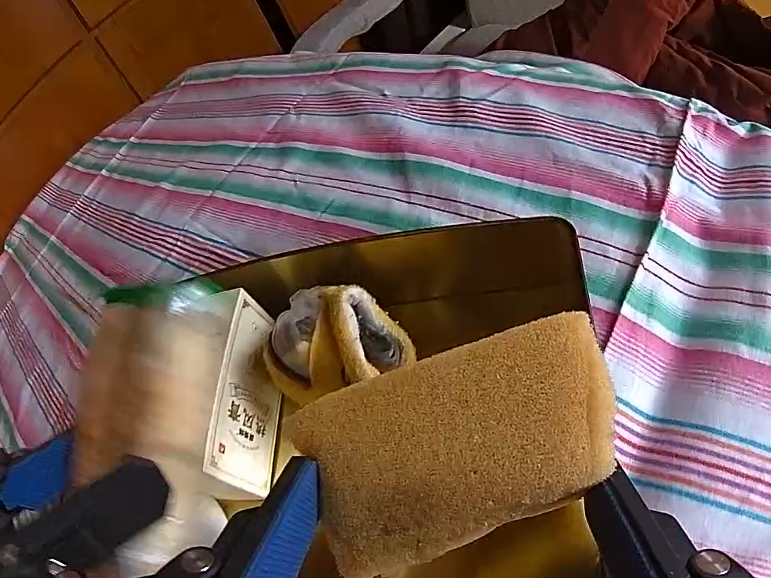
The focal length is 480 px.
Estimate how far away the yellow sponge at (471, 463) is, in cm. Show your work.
Physical span ≈ 4.3 cm
Endpoints: (431, 357), (495, 526)
Span in pixels = √((495 - 431)² + (526 - 357)²) = 181 px
Distance = focal length · physical span / span in pixels = 480 · 4.3 / 181 = 11.4 cm
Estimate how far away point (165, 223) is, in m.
0.38
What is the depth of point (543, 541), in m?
0.18
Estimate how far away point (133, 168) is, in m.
0.48
